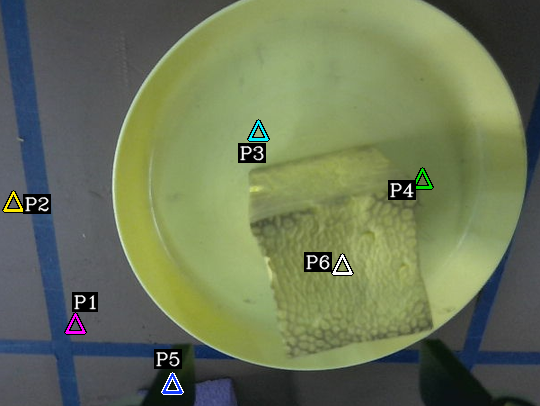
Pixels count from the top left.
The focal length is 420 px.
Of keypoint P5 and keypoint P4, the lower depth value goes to keypoint P5.
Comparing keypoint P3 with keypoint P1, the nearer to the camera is keypoint P3.
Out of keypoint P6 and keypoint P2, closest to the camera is keypoint P6.
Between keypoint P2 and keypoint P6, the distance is 15.9 centimeters.
